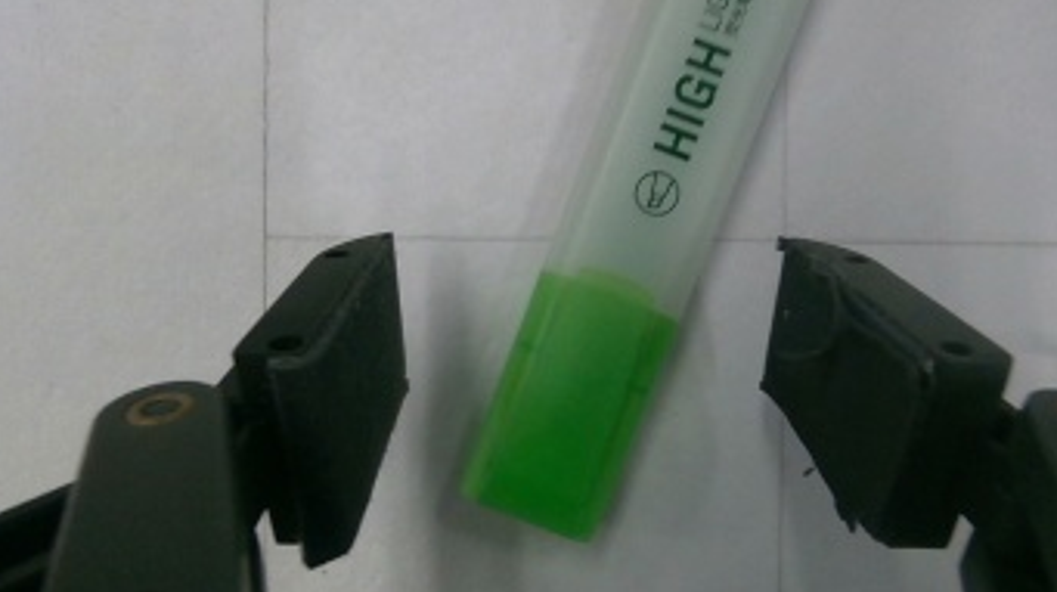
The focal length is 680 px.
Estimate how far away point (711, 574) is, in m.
0.12
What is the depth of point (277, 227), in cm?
12.0
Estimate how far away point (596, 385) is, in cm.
10.6
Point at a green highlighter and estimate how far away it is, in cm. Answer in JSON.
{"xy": [717, 29], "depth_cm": 10.2}
